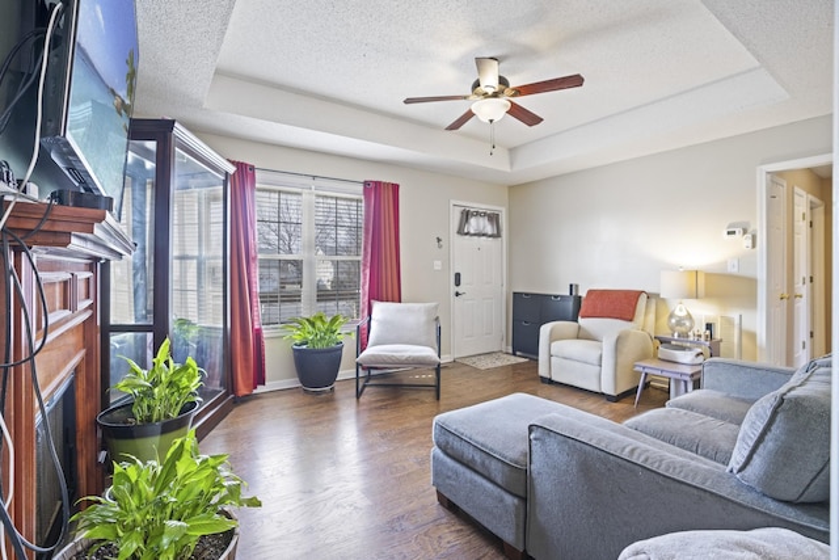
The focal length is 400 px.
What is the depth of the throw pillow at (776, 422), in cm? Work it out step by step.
Endpoints: (809, 361), (808, 503)
True size: about 36.1 cm
Size in the image = sqrt((809 - 808)^2 + (503 - 361)^2) = 142 px
Distance from the camera = focal length * true size / size in the image = 400 * 36.1 / 142 = 101.7 cm
